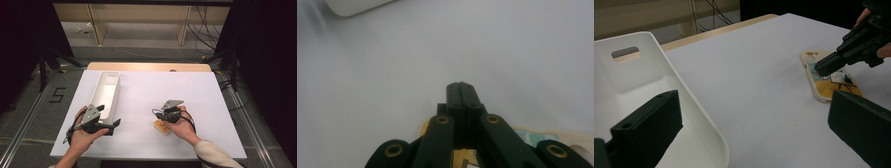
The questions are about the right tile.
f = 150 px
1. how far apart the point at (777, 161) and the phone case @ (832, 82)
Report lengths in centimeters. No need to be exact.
18 cm
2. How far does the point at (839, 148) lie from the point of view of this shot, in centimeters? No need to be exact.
20 cm
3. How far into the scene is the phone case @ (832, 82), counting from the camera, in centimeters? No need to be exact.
28 cm
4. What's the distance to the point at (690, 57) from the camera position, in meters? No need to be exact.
0.38 m
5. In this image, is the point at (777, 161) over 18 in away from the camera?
no
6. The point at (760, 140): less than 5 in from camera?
no
